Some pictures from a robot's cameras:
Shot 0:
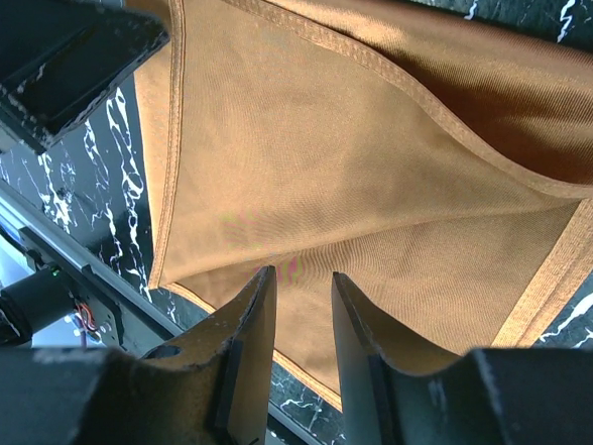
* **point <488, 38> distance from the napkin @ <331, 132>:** 7.4 centimeters
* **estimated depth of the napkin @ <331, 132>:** 18.4 centimeters
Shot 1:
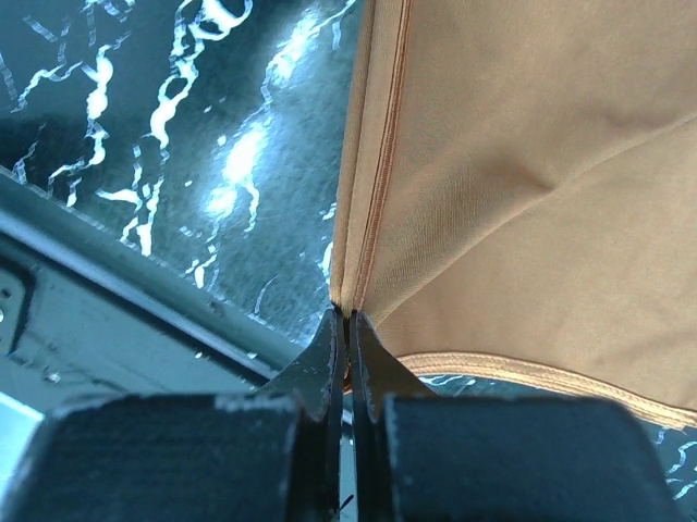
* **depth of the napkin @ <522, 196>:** 18.1 centimeters
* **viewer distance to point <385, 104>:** 17.2 centimeters
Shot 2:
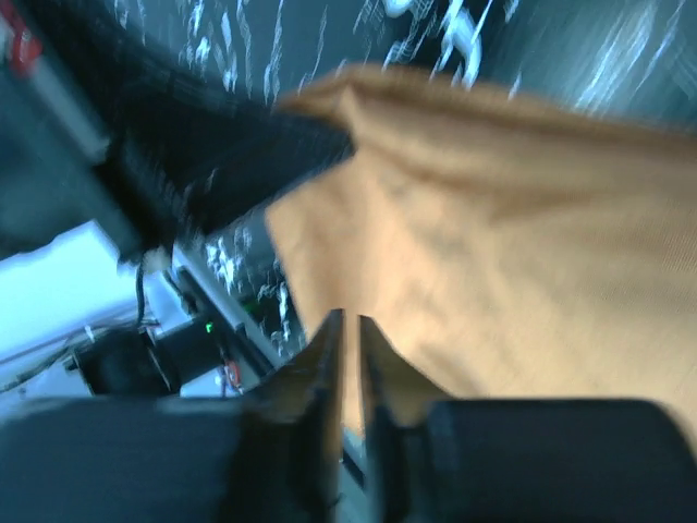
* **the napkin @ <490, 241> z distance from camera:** 17.1 centimeters
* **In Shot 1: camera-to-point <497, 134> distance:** 17.5 centimeters
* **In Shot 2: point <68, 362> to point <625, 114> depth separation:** 26.2 centimeters
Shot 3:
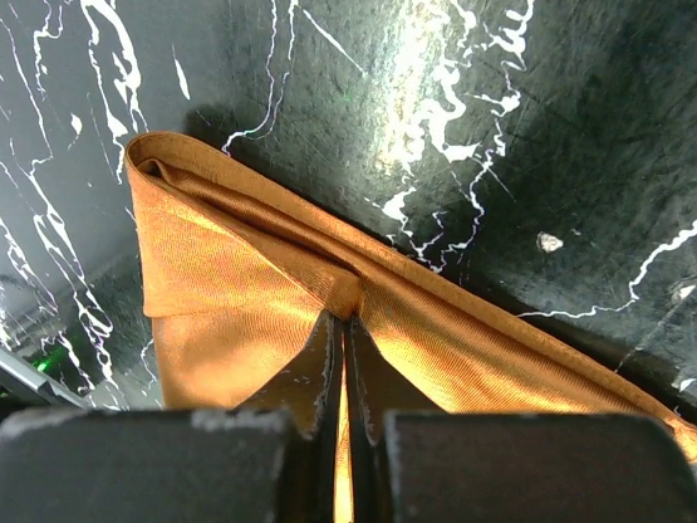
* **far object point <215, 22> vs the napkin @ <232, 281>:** the napkin @ <232, 281>
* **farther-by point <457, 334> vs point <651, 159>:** 4.2 centimeters
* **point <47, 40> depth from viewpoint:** 14.9 centimeters
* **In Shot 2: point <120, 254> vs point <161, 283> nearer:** point <120, 254>
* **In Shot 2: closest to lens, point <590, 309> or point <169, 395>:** point <590, 309>
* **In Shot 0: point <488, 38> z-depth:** 13.1 centimeters
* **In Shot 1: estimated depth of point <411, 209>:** 17.8 centimeters
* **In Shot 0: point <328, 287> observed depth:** 22.8 centimeters
